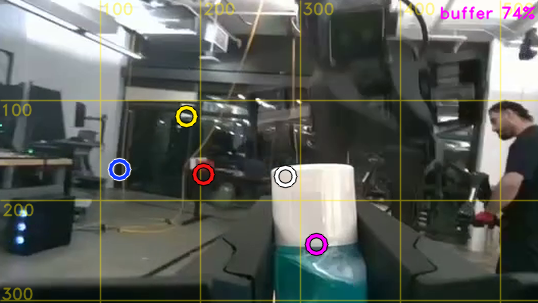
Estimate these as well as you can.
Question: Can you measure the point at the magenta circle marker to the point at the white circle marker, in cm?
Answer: The point at the magenta circle marker and the point at the white circle marker sit about 2 centimeters from each other.

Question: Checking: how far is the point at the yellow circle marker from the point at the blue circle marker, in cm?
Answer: The distance separating the point at the yellow circle marker and the point at the blue circle marker is roughly 142 centimeters.

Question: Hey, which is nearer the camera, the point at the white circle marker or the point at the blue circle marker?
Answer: Between the point at the white circle marker and the point at the blue circle marker, the one closer to the camera is the point at the white circle marker.

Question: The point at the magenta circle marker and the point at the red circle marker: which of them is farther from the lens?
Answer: Of the point at the magenta circle marker and the point at the red circle marker, the one farther from the camera is the point at the red circle marker.

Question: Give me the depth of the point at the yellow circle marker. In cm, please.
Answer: The range from the camera to the point at the yellow circle marker is 549 centimeters.

